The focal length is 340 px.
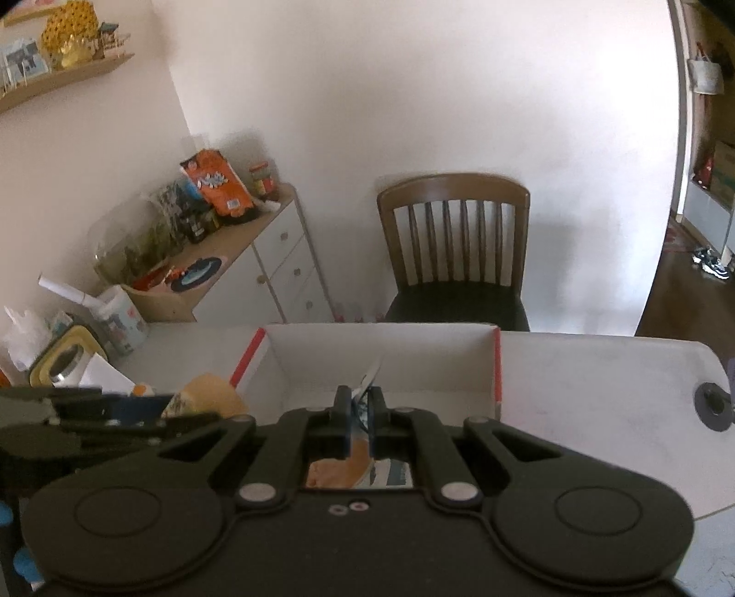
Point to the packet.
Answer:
(353,473)

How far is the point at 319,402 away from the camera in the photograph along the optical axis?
0.436 meters

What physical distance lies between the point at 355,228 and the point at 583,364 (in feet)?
2.922

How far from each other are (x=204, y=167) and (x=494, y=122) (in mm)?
823

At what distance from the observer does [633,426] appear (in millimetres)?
293

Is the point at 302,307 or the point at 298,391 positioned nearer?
the point at 298,391

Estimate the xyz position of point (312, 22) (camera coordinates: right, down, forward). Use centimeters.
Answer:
(-13.6, -82.5, 69.5)

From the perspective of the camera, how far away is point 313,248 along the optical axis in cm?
123.1

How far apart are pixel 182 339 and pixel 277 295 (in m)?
0.407

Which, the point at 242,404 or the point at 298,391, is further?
the point at 298,391

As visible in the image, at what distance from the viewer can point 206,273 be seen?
0.750m

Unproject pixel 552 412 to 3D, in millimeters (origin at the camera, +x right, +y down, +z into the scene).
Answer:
(226, 115, 346)

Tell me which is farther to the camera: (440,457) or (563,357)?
(563,357)

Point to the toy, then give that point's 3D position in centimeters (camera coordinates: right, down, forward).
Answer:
(206,399), at (-9.9, 5.5, 20.1)

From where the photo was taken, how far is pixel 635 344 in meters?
0.376

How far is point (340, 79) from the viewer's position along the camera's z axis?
2.651 ft

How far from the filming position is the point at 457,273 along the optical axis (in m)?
1.107

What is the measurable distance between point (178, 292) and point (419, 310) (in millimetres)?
689

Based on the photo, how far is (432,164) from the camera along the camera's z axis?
3.029 feet
